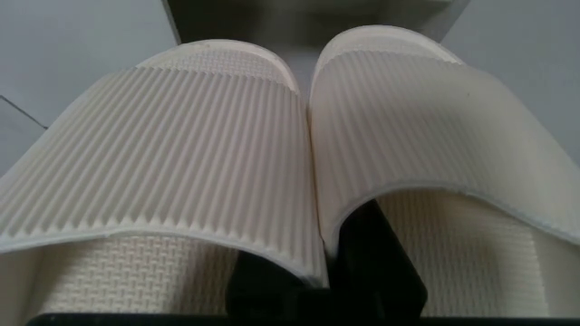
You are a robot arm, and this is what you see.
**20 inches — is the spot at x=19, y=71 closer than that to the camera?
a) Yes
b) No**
a

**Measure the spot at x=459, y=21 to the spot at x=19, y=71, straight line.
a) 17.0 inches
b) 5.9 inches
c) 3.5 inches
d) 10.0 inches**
a

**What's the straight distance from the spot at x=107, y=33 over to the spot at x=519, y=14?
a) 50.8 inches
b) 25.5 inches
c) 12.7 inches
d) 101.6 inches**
c

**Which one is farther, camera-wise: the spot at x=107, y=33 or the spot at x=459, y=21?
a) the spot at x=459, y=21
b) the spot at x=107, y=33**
b

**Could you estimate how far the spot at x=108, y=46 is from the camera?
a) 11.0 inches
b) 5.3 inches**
a

